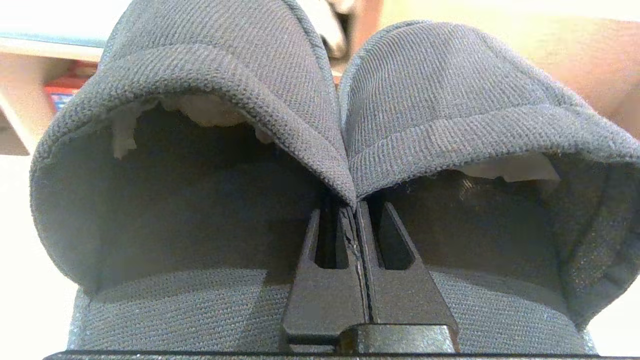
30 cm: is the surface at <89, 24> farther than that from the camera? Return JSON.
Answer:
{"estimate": true}
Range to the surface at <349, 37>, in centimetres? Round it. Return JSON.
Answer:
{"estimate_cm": 70}
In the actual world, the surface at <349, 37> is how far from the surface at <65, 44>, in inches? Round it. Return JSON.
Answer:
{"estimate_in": 23}
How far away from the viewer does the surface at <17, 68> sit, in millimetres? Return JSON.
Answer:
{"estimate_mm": 740}
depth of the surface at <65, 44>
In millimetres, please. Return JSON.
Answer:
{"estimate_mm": 667}
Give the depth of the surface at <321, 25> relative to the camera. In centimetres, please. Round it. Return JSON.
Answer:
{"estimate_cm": 64}
